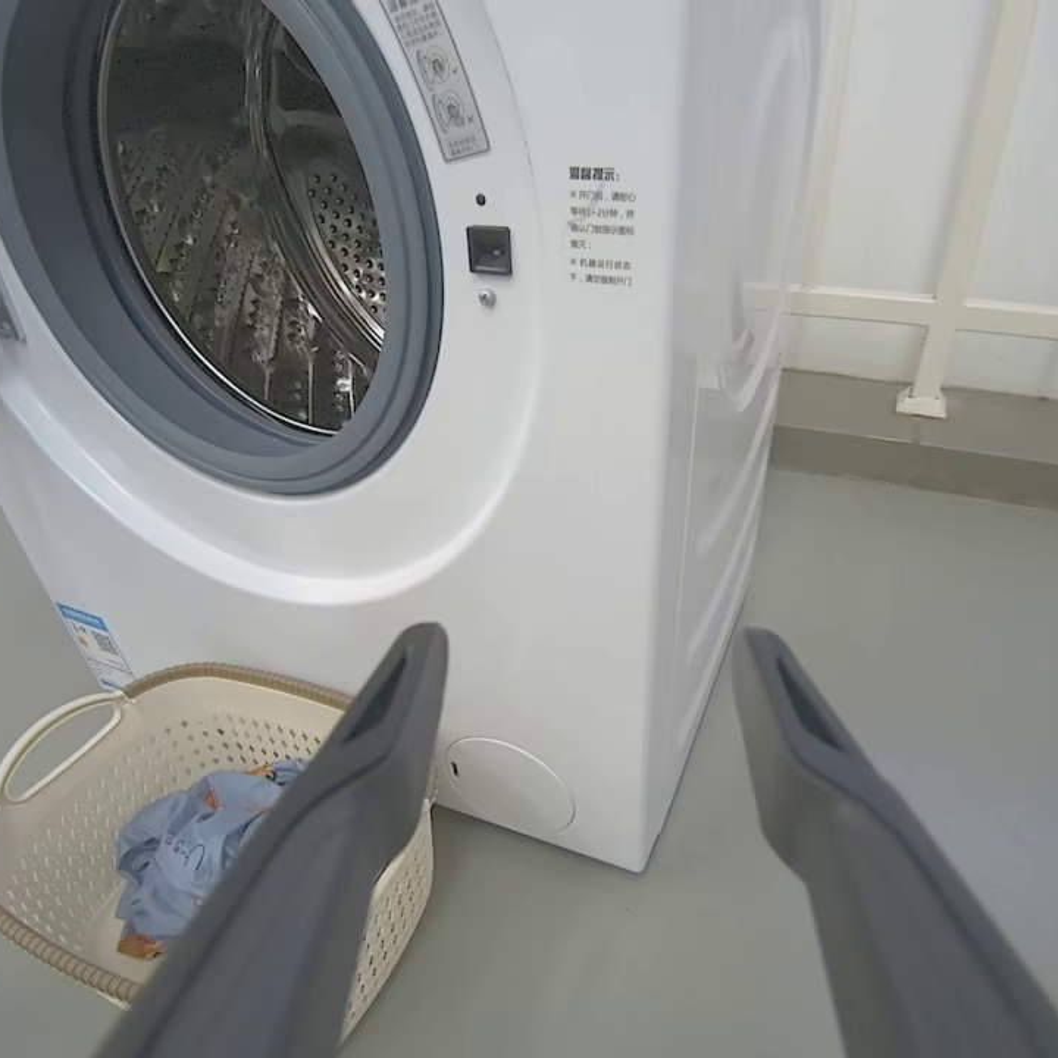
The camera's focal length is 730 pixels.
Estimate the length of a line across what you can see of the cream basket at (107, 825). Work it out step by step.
Physical span ≈ 22.0 cm
Edge pixels: (20, 945), (224, 666)
Span in pixels = sqrt((224 - 20)^2 + (945 - 666)^2) = 346 px
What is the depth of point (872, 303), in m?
1.06
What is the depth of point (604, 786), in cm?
49.6
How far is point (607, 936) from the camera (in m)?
0.53
